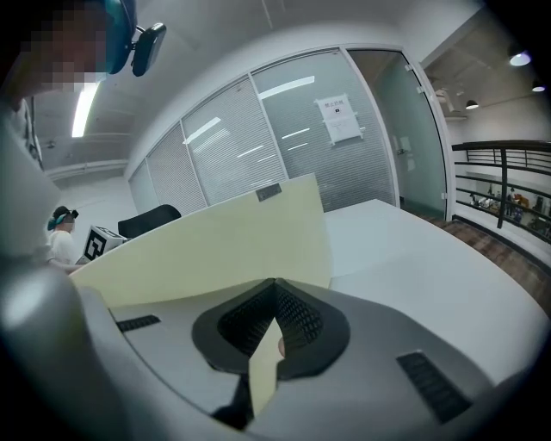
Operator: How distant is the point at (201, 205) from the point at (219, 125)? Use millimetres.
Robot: Somewhere around 1017 millimetres.
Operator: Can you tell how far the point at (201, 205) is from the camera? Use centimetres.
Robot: It's roughly 159.8 centimetres from the lens.
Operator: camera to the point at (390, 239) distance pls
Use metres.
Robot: It's roughly 0.358 metres from the lens.
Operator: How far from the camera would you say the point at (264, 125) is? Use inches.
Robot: It's roughly 46.1 inches from the lens.
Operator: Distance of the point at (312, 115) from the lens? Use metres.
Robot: Looks like 1.052 metres.
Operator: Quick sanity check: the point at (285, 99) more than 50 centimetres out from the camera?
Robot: Yes
